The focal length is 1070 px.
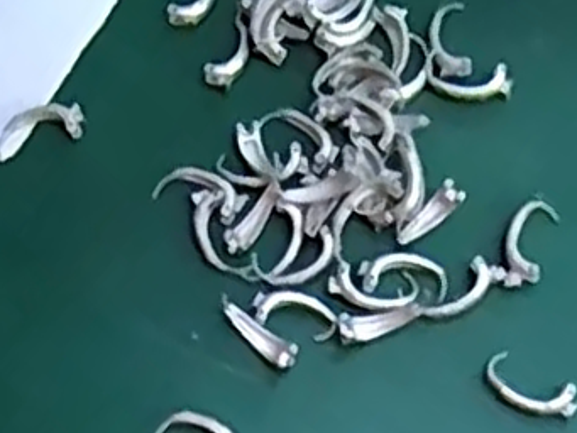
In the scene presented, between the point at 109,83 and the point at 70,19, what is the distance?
0.023 meters

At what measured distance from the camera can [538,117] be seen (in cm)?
27.5

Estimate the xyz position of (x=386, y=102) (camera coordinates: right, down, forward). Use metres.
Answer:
(0.025, -0.029, 0.273)

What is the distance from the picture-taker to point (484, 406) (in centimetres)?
25.0

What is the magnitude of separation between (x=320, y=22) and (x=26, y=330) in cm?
10.9

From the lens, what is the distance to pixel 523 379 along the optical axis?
252mm

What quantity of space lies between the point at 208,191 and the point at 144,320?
0.035m

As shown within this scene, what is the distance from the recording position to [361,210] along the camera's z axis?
10.34 inches

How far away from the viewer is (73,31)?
11.23 inches

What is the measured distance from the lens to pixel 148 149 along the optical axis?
272mm

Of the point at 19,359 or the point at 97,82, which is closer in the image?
the point at 19,359

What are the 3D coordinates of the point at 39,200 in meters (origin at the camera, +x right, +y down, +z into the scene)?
(-0.063, -0.004, 0.269)

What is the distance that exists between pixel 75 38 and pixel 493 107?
112 millimetres

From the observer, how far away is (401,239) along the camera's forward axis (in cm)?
26.0

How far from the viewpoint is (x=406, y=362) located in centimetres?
25.3

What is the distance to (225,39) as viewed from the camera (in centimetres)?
28.0

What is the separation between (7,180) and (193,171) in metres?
0.049

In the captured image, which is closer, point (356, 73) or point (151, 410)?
point (151, 410)

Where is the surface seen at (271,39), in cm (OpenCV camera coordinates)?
(-0.4, -4.6, 27.8)

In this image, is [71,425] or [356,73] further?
[356,73]

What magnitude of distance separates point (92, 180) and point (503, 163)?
0.103m
